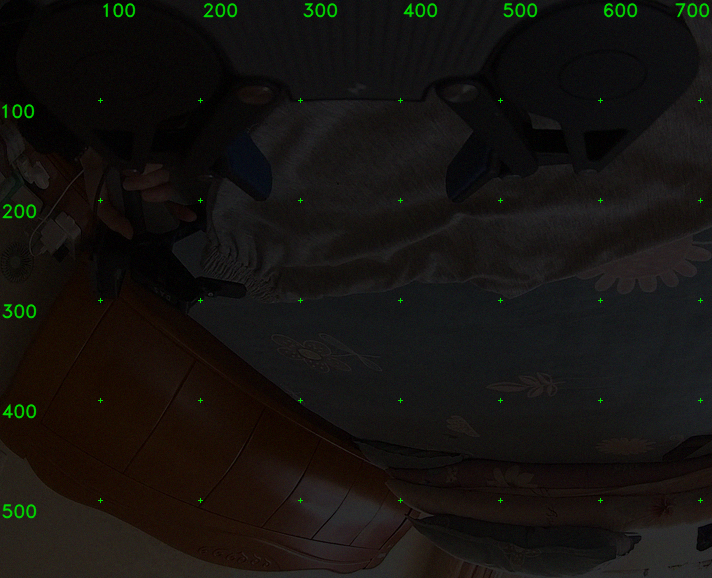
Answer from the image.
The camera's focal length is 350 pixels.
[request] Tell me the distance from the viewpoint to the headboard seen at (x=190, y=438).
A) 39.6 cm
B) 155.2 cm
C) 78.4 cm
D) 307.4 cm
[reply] C
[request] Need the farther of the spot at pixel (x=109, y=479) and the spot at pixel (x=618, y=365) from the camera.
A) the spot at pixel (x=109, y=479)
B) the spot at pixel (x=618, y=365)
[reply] A
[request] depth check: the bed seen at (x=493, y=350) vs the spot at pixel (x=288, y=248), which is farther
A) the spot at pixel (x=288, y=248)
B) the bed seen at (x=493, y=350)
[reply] B
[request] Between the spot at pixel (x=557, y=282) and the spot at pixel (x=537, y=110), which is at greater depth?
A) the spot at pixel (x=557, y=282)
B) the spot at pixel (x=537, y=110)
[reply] A
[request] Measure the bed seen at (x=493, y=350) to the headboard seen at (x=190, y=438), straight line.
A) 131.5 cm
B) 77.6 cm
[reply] B
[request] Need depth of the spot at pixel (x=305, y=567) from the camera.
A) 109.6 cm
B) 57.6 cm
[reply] A
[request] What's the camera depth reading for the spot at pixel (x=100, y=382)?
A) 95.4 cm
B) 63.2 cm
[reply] B
